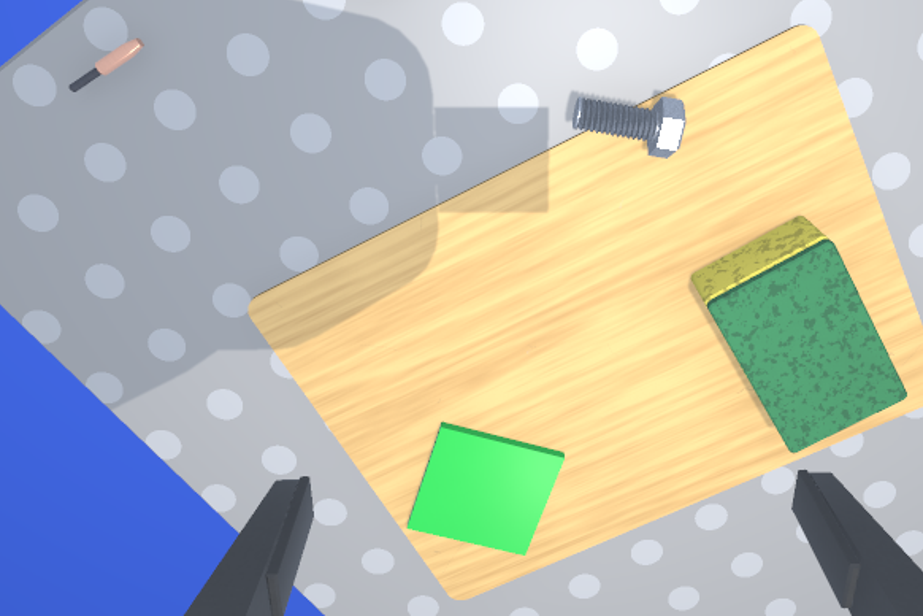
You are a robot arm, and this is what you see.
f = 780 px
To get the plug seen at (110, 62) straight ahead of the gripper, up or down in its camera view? up
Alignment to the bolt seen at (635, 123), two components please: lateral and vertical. 5.5 cm right and 0.5 cm up
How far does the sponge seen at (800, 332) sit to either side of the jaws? 13.7 cm right
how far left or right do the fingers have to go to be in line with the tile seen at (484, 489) 1.9 cm left
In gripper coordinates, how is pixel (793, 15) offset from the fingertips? 13.1 cm right, 5.1 cm up and 26.8 cm forward
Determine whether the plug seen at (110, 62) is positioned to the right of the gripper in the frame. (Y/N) N
